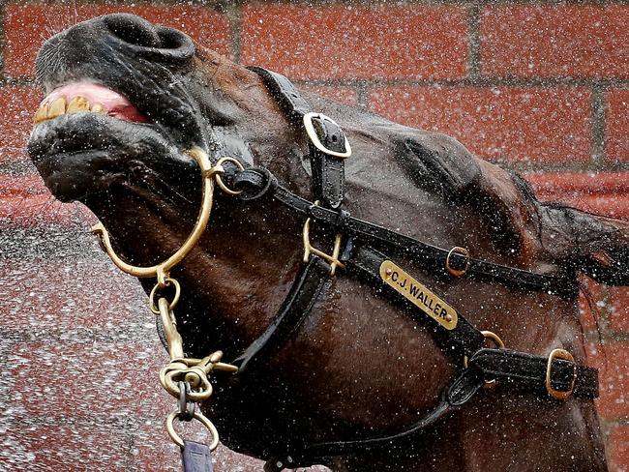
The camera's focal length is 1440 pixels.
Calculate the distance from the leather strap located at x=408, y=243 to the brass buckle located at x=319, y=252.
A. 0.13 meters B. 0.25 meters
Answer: A
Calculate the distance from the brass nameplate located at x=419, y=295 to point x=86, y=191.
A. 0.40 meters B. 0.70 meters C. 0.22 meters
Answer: A
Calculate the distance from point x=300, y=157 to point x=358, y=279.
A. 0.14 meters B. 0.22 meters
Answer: A
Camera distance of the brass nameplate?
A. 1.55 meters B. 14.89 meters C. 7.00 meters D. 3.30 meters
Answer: A
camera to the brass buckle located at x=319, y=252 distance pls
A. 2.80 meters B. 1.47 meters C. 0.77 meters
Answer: B
